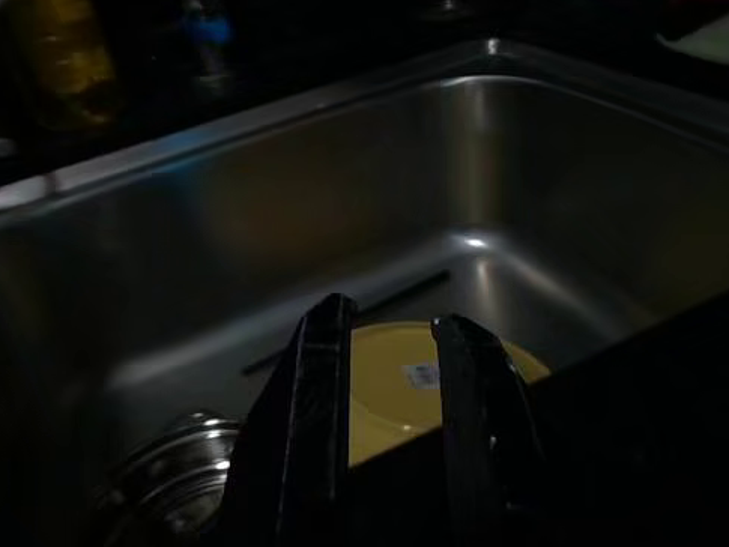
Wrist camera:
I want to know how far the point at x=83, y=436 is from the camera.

0.476 metres.

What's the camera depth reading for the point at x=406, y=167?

0.550 metres.

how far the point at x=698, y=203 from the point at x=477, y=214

0.214 metres.

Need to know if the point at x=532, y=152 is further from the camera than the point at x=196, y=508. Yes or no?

Yes.

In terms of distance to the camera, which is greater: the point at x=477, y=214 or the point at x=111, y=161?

The point at x=477, y=214.

